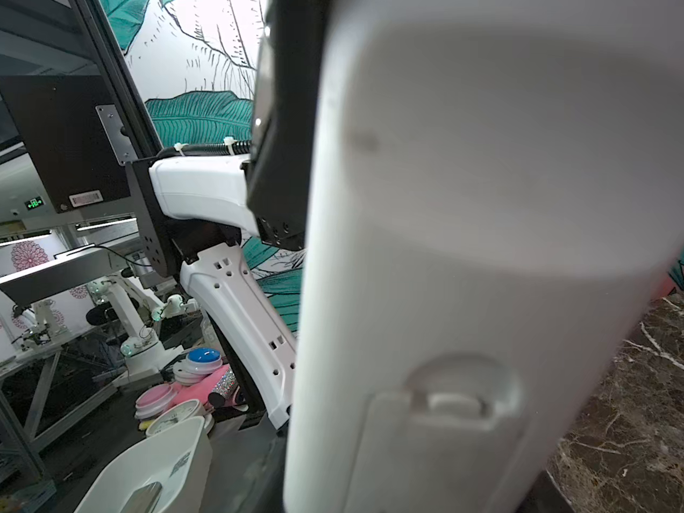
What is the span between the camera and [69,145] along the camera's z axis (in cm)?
73.5

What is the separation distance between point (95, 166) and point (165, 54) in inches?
10.05

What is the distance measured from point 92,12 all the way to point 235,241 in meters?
0.527

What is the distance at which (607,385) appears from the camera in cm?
43.3

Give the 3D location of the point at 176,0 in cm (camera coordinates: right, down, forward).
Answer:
(-27.1, -40.0, 64.3)

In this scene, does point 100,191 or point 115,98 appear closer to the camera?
point 115,98

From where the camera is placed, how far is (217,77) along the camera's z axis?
659mm

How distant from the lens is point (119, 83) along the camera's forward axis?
2.263 feet

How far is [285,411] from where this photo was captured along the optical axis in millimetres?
370

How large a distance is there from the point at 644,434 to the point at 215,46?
800 mm

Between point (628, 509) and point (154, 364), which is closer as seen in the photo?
point (628, 509)

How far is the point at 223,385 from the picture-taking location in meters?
0.811

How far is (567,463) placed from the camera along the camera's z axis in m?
0.361

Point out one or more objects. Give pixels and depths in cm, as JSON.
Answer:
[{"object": "white bin", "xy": [143, 479], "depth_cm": 64.2}]

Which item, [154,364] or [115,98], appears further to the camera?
[154,364]

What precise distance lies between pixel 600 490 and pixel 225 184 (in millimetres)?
430

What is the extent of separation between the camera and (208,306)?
0.410 meters

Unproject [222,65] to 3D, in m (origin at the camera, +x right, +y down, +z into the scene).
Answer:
(-0.200, -0.308, 0.653)
